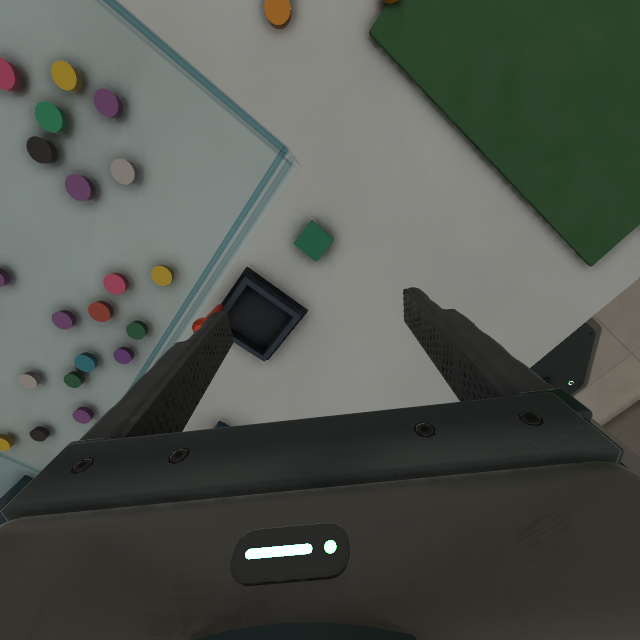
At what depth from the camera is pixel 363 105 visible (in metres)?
0.32

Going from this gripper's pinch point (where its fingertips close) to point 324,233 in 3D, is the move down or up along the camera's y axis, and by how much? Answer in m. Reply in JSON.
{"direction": "up", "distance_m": 0.101}

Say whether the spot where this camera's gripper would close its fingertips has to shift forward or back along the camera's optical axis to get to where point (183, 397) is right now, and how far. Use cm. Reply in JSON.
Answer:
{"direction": "back", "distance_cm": 7.2}

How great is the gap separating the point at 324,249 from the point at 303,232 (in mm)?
32

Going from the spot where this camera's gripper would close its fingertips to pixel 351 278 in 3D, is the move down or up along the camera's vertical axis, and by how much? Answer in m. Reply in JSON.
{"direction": "up", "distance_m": 0.052}

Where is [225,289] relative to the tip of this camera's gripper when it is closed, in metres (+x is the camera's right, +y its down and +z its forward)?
(-0.124, -0.038, 0.192)

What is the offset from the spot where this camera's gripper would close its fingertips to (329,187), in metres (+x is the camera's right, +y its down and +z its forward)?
(0.014, -0.153, 0.145)

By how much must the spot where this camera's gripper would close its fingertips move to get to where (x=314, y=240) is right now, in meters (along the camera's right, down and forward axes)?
(-0.004, -0.093, 0.152)

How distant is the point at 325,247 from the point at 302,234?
3.2 cm

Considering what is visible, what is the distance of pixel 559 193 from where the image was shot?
0.35 m

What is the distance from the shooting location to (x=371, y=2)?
290mm

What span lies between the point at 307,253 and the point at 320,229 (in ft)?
0.11

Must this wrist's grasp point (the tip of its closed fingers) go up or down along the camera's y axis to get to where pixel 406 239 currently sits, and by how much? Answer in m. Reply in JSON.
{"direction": "up", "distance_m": 0.098}

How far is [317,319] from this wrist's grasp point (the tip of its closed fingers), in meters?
0.21

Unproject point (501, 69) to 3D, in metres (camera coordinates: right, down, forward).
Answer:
(0.184, -0.254, 0.304)

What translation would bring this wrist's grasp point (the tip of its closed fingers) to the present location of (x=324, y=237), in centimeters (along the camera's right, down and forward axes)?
(0.8, -9.6, 15.1)

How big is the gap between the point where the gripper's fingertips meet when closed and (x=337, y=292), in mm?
199

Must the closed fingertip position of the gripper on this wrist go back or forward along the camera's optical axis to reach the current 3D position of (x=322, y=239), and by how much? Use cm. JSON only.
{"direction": "forward", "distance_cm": 15.2}

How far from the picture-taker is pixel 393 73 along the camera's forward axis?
0.31 m

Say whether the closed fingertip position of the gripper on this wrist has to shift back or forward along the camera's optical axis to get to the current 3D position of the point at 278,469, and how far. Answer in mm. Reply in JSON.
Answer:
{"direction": "back", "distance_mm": 144}
